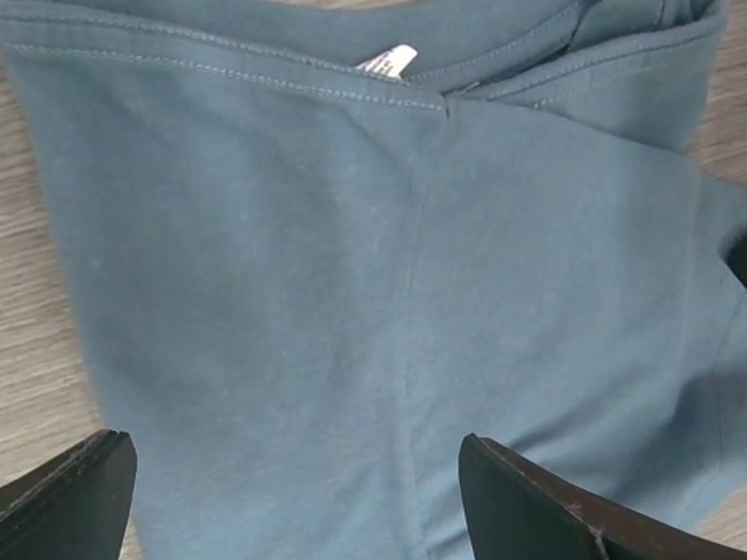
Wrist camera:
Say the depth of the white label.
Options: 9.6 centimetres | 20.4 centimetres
20.4 centimetres
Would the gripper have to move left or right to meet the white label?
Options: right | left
right
